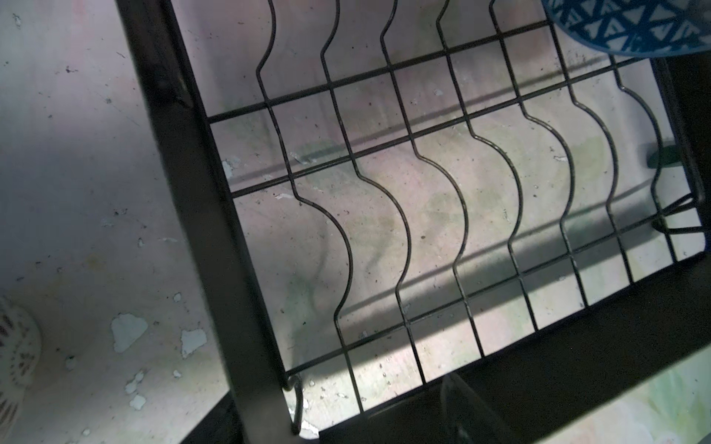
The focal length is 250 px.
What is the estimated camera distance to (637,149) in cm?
17.8

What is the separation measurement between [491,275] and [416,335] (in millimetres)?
61

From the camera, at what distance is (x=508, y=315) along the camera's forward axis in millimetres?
164

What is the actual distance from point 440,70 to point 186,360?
0.227m

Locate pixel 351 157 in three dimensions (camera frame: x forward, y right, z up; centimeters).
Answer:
(15.4, 0.3, 4.9)

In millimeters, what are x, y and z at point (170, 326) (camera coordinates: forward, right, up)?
(144, -101, -45)

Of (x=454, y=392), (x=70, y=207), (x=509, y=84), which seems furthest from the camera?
(x=509, y=84)

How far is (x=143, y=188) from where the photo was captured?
0.145m

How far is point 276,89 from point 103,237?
12.7 centimetres

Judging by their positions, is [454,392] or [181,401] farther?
[181,401]

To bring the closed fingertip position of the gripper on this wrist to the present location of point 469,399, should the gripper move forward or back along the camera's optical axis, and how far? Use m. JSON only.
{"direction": "back", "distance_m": 0.018}

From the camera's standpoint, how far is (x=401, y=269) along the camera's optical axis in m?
0.157

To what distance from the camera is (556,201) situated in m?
0.169

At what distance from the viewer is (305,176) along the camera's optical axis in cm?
15.2

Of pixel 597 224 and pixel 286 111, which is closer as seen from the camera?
pixel 286 111

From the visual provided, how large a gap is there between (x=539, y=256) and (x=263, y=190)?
7.26 inches

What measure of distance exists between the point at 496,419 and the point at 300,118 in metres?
0.158

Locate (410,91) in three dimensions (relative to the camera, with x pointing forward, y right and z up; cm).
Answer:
(15.8, 4.1, 9.0)

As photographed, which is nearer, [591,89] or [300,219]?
[300,219]

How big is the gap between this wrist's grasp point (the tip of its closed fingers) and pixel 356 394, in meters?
0.070

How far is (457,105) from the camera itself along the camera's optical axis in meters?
0.162

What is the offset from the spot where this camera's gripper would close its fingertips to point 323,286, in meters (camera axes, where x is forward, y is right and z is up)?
(0.059, -0.013, 0.026)

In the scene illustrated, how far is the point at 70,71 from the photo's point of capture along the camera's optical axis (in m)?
0.143

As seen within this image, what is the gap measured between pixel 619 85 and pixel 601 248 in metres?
0.109

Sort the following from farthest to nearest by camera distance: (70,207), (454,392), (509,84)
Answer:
(509,84), (70,207), (454,392)

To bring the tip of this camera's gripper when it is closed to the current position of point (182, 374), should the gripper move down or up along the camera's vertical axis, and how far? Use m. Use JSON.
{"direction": "down", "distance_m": 0.020}

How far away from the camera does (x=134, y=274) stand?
143 mm
